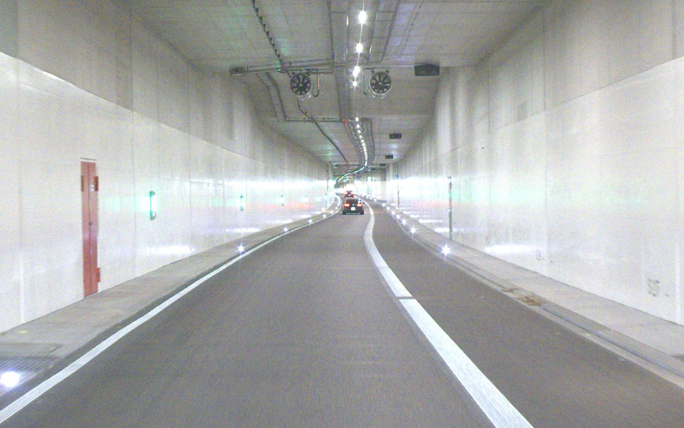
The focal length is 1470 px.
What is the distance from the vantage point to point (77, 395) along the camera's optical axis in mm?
11477

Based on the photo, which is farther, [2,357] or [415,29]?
[415,29]

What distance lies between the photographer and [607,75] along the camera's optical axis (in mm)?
21775

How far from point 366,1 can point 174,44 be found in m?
6.54

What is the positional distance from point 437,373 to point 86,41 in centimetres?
942

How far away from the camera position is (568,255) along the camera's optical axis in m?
25.9

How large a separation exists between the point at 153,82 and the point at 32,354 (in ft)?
48.0

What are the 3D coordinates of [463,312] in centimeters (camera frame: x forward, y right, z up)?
(1994, 164, -132)

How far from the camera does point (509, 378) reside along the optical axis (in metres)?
12.8

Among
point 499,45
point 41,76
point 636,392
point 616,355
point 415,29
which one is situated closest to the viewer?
point 636,392

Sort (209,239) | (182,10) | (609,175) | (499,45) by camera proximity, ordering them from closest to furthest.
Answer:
(609,175) → (182,10) → (499,45) → (209,239)

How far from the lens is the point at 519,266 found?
31890 millimetres

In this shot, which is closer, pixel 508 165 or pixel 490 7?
pixel 490 7

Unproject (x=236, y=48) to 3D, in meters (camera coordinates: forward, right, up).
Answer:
(33.82, -2.42, 3.78)

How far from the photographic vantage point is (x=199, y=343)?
50.8 feet

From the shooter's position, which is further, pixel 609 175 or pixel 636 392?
pixel 609 175

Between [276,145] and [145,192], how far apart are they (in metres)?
38.4

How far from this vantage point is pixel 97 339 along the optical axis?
15.5m

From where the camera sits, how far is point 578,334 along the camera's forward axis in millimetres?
16993

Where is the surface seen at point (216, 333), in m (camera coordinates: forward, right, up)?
(16.59, -1.41, -1.34)

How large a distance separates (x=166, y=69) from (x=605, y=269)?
1146cm

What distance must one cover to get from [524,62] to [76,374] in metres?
20.7

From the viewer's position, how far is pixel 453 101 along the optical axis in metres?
56.0
